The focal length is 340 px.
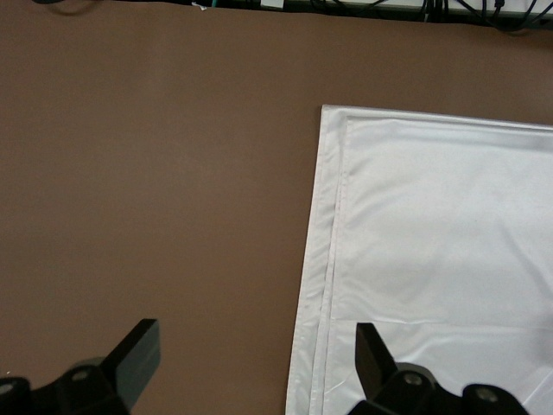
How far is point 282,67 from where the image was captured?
57.4cm

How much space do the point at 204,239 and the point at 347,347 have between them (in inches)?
12.57

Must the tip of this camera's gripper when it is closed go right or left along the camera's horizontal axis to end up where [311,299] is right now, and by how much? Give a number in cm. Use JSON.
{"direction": "right", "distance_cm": 6.7}

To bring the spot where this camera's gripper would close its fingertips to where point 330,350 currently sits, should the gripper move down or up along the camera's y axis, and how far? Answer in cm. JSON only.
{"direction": "down", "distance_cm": 18.6}

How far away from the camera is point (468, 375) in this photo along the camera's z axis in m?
0.593

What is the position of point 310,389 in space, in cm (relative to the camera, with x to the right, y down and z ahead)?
(5.7, 32.2, 60.1)

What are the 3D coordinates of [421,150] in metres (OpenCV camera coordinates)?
(0.244, -0.105, 0.572)

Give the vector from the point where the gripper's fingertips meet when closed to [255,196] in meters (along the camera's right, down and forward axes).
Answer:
(-0.031, -0.088, 0.422)

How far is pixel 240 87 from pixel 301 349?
474mm

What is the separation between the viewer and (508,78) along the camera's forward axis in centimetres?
56.4

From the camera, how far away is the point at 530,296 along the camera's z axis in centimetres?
58.2

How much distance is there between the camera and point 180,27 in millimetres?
575

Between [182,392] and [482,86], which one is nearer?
[482,86]

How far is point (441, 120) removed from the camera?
1.863 feet

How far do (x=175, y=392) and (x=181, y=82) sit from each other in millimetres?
557

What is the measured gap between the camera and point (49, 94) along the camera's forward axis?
1.921 ft

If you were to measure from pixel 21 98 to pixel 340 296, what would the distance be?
66.4 centimetres

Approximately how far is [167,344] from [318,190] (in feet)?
1.274

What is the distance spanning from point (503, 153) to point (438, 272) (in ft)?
0.763

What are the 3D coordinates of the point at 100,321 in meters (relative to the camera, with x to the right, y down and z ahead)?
(-0.325, 0.200, 0.604)

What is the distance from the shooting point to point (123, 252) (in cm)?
59.7

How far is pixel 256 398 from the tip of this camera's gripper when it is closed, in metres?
0.522

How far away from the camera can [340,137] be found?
1.882 feet
